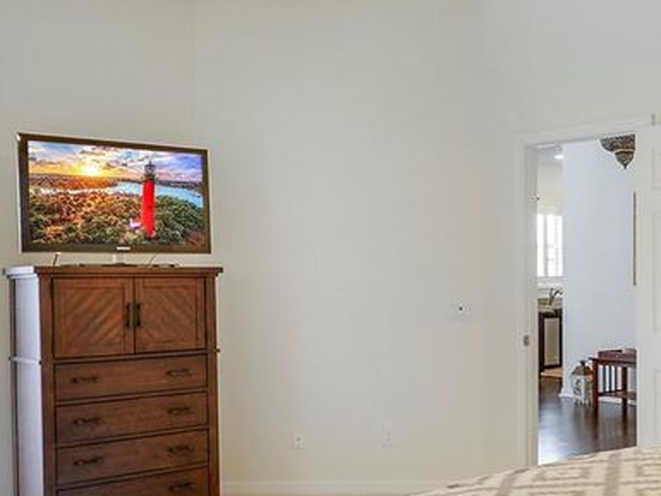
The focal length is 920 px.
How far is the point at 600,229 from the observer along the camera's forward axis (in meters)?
9.08

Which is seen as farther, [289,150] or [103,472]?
[289,150]

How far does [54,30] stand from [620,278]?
19.1 ft

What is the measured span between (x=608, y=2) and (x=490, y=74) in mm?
875

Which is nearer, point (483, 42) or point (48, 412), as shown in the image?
point (48, 412)

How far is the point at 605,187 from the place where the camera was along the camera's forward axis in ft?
29.6

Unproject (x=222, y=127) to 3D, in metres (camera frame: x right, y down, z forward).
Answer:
(-0.58, -0.68, 5.55)

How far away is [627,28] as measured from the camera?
4.51 m

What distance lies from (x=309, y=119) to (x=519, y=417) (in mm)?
2096

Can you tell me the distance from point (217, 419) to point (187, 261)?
95cm

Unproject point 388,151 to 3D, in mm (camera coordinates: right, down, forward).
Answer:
(359, -550, 5399)

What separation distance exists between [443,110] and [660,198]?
4.96 ft

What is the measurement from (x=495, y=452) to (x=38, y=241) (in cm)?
265

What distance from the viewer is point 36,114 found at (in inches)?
199

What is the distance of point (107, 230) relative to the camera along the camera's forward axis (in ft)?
16.6

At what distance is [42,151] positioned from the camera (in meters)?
4.92

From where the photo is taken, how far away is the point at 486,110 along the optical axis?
530 cm

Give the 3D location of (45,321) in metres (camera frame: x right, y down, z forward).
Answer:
(-1.28, 0.35, 4.53)

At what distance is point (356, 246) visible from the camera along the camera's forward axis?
5.40 metres

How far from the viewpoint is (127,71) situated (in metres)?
5.34
